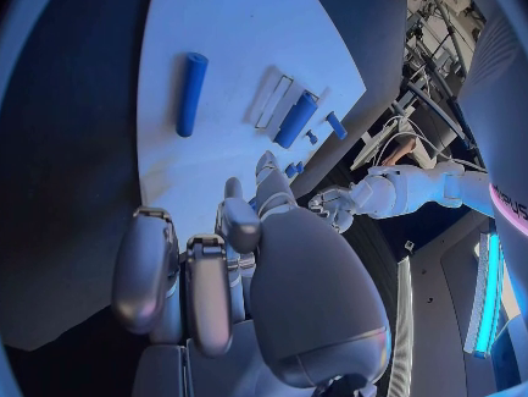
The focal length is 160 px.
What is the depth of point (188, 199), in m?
0.20
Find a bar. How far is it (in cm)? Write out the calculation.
Location: (296, 117)
Edge pixels: (279, 143), (313, 95)
Size in pixels = sqrt((313 - 279)**2 + (143 - 95)**2) = 59 px
Real size ~ 6.1 cm
Distance from the camera = focal length * real size / size in pixels = 160 * 6.1 / 59 = 16.5 cm
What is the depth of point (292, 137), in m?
0.19
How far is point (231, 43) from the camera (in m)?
0.09
